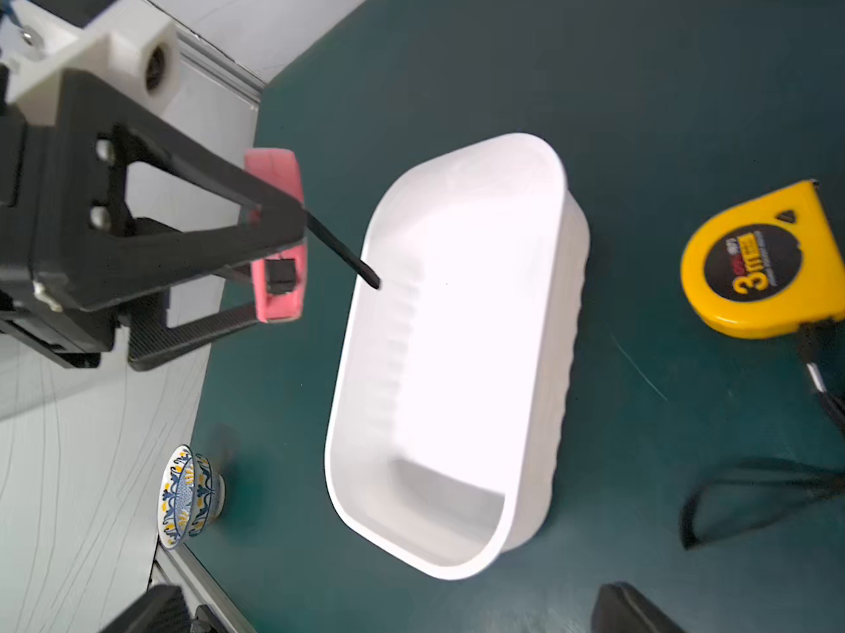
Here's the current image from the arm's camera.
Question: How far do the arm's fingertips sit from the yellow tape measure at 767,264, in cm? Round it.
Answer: 22 centimetres

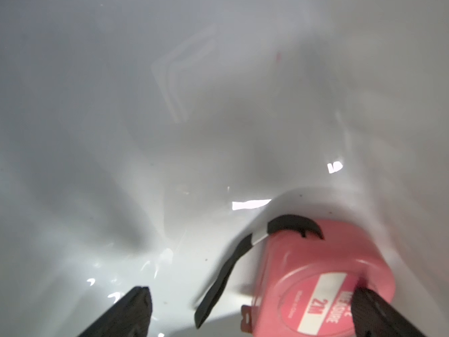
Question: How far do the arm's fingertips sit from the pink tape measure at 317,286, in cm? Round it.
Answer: 3 centimetres

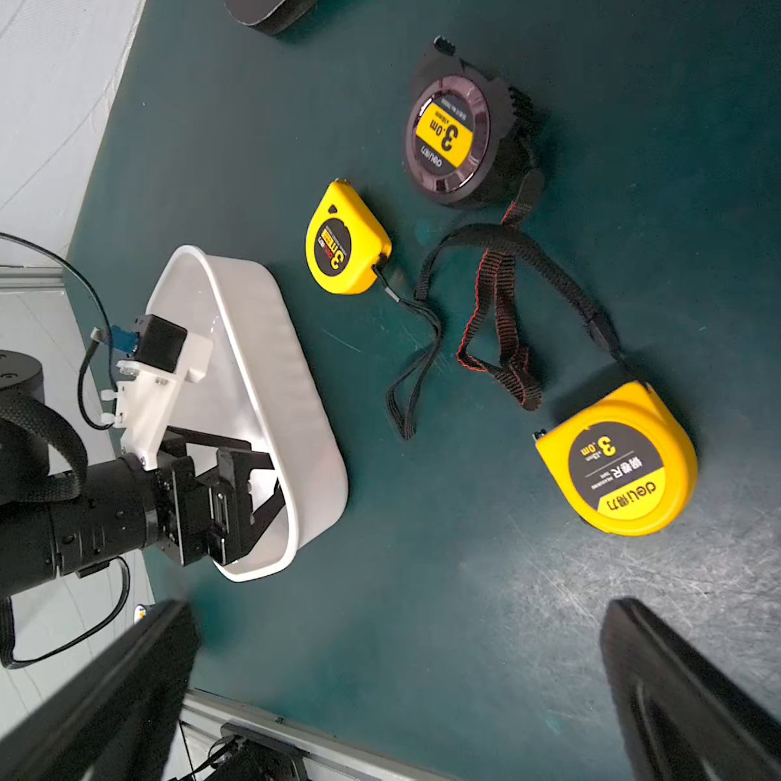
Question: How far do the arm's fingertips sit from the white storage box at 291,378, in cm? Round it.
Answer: 25 centimetres

